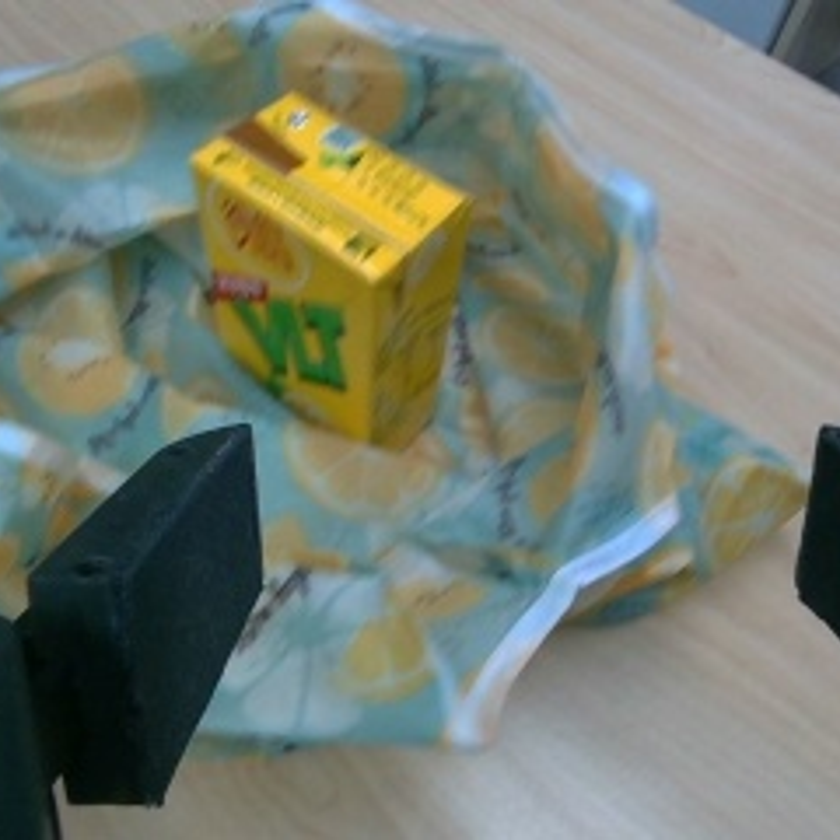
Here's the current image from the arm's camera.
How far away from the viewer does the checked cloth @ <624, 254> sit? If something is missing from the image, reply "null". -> null
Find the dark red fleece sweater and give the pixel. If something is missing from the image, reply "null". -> null
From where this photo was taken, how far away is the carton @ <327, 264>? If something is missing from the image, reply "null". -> Looks like 186 millimetres.
